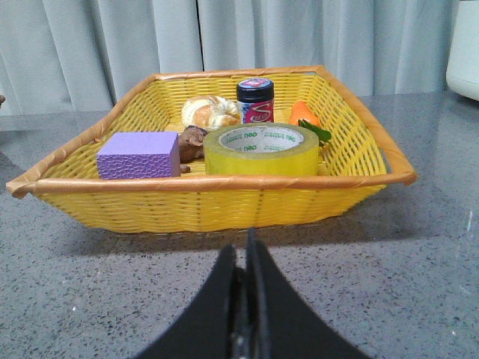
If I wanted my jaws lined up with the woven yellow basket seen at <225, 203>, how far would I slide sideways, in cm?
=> left: 1.3 cm
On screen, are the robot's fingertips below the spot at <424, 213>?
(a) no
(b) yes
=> (b) yes
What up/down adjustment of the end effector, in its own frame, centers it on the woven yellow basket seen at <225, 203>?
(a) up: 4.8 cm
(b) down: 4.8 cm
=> (b) down: 4.8 cm
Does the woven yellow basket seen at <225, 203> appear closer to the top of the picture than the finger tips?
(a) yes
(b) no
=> (a) yes
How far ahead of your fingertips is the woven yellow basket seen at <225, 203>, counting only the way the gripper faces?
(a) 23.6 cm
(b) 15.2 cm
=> (b) 15.2 cm
